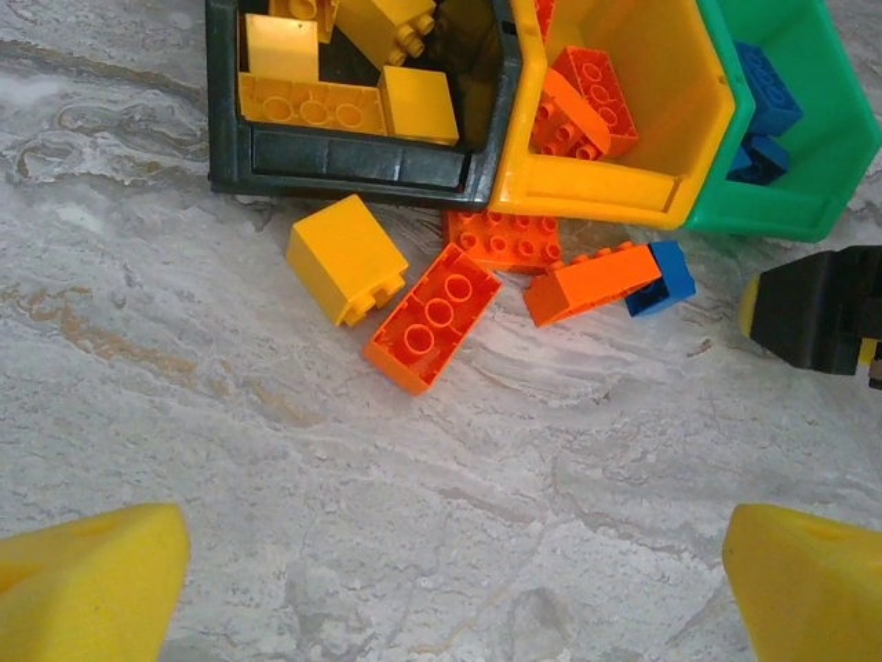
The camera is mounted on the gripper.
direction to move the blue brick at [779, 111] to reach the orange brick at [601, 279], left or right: left
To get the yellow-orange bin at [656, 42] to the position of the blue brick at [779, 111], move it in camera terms 0.08 m right, 0.03 m down and 0.02 m forward.
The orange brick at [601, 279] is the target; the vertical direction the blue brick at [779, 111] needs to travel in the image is down.
